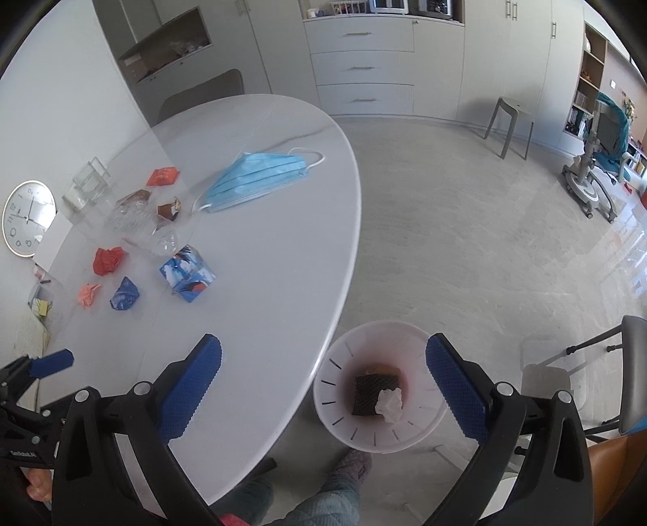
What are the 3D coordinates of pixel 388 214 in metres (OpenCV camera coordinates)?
(0.350, -0.276, 1.272)

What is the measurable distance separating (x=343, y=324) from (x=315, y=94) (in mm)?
1859

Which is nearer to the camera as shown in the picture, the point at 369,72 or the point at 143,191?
the point at 143,191

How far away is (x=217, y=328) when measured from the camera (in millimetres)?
258

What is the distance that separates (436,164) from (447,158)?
0.14 m

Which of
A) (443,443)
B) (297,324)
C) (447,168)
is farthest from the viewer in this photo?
(447,168)

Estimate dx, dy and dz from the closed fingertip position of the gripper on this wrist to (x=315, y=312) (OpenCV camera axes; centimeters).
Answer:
(-0.8, 1.0, 12.2)

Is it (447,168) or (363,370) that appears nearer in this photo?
(363,370)

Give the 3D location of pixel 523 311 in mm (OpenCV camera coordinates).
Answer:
(942, 210, 877)

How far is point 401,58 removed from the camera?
131.9 centimetres

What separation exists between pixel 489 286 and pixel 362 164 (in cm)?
106.2

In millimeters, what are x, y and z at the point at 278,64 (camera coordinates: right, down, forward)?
(-361, -1647, 1521)

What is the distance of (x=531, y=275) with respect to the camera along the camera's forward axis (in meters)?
0.95

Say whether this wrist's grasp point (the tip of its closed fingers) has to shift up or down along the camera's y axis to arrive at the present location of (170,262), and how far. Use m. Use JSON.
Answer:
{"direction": "up", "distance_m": 0.041}

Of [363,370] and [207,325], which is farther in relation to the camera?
[363,370]

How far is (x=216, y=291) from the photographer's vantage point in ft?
0.93

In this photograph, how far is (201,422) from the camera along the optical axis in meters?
0.20

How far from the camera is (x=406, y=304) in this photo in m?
1.01

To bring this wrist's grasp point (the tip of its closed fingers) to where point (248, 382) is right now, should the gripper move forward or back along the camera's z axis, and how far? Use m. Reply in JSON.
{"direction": "forward", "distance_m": 0.093}

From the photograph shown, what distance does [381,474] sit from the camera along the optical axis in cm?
66.8

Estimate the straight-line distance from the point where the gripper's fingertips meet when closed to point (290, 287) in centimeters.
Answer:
14.7

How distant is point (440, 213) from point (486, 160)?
774 millimetres

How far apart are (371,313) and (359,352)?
477mm

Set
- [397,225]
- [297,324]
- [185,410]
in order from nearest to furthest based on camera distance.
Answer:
1. [185,410]
2. [297,324]
3. [397,225]

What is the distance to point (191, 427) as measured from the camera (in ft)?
0.66

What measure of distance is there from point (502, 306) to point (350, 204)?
40.27 inches

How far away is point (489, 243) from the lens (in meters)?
1.09
